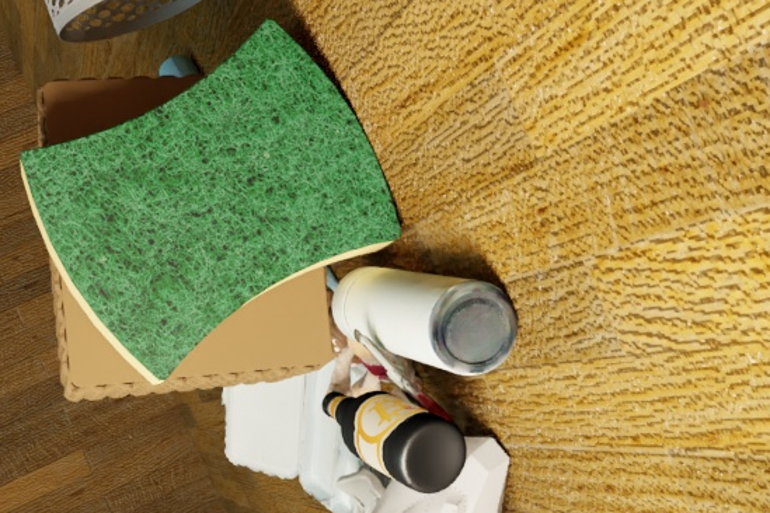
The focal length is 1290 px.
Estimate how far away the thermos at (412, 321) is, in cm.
96.9
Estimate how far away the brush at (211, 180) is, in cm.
99.8
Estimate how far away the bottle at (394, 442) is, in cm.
103.9
